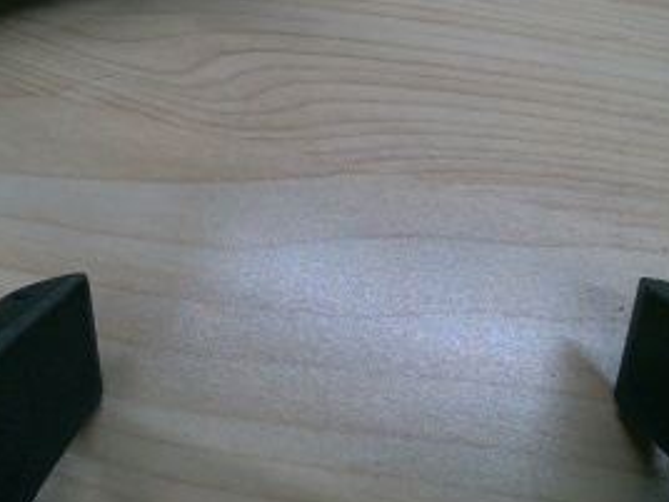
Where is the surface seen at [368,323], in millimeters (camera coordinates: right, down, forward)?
(6, 14, 103)

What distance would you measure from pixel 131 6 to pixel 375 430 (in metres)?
0.122

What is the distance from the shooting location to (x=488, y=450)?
9.4 centimetres

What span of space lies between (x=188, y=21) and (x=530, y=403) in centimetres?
12.0

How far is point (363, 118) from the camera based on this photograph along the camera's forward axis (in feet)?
0.413

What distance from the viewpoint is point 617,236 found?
0.115 metres

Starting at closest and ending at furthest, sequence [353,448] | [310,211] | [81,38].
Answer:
[353,448], [310,211], [81,38]

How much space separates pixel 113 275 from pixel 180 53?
0.061 meters

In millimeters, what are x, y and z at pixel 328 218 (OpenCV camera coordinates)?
(-2, -7, 113)

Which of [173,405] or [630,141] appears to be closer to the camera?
[173,405]

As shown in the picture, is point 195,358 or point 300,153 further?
point 300,153

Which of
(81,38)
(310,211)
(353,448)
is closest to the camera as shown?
(353,448)

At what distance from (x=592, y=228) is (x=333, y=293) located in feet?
0.184

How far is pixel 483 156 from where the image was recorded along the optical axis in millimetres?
122

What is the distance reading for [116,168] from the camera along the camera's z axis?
117 mm

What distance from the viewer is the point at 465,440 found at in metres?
0.095

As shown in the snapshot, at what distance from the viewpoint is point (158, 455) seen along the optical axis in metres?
0.091

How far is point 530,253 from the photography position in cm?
11.2

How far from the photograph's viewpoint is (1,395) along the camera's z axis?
0.059 metres

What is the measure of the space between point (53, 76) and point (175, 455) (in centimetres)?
9.5

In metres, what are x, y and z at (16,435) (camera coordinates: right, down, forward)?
(-0.038, 0.022, 0.062)

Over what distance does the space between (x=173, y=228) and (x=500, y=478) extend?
0.077 m

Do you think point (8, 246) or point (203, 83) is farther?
point (203, 83)
